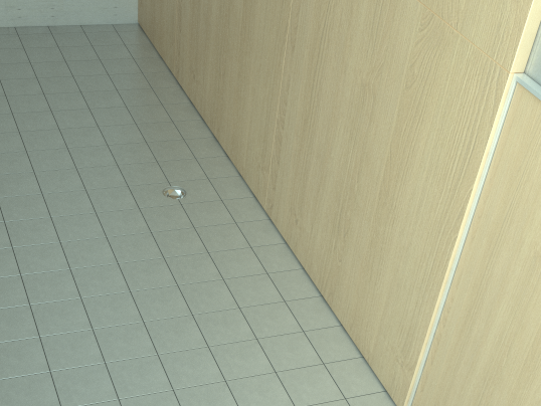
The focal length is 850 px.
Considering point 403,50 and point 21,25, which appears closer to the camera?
point 403,50

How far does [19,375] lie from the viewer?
15.8ft

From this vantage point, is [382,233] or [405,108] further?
[382,233]

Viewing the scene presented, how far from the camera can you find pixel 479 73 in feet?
13.4

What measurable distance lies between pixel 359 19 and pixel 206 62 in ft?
8.85

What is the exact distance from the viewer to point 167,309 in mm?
5501

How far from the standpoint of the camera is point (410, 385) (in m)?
4.78

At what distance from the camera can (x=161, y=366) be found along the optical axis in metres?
5.02

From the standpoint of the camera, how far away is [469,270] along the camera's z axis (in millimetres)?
4256

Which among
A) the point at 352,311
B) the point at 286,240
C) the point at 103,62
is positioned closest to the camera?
the point at 352,311

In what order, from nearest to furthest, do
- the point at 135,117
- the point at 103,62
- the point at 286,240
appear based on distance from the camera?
1. the point at 286,240
2. the point at 135,117
3. the point at 103,62

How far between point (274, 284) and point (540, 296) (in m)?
2.41

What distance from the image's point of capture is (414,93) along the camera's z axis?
4.59m

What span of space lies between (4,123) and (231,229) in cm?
228

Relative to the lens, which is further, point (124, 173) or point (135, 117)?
point (135, 117)

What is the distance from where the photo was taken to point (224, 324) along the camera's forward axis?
544 centimetres

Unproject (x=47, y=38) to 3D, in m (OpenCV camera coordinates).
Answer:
(-2.16, -1.52, 8.90)

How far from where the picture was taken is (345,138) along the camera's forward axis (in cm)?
533

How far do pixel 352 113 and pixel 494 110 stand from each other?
1.35m

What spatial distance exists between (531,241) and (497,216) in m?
0.26

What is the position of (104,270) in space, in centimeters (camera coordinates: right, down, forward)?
(-111, 45, 577)

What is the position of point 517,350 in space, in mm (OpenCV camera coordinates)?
(1143, 671, 3919)

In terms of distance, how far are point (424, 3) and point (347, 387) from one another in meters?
2.11
